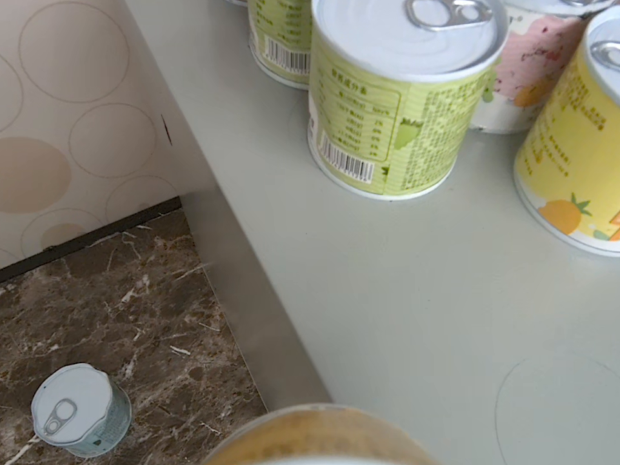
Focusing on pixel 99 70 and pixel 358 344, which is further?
pixel 99 70

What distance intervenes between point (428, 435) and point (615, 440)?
0.066 meters

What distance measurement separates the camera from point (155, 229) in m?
0.611

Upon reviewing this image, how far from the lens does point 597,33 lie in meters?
0.171

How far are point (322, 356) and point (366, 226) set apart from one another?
0.196 ft

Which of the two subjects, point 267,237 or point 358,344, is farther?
point 267,237

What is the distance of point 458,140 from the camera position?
0.609 ft

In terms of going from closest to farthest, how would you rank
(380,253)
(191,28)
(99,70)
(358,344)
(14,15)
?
1. (358,344)
2. (380,253)
3. (191,28)
4. (14,15)
5. (99,70)

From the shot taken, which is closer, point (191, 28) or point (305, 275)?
point (305, 275)

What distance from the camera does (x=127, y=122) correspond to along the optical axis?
556mm

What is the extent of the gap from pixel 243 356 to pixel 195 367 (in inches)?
2.36

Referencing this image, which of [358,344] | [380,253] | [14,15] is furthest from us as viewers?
[14,15]

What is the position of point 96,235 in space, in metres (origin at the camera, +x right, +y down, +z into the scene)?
(-0.296, 0.007, 0.614)

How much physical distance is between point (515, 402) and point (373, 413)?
0.169 ft

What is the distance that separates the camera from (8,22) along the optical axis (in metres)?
0.424

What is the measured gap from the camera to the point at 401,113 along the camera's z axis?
16.1 cm

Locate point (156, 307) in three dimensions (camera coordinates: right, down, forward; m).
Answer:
(-0.192, 0.090, 0.547)

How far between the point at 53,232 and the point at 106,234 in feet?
0.229

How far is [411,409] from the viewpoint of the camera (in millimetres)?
147

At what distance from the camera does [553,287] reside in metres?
0.175

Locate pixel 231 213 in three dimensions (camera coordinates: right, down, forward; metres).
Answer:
(-0.034, -0.007, 0.195)

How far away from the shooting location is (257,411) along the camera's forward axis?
0.479 meters

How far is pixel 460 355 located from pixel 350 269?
0.174 feet
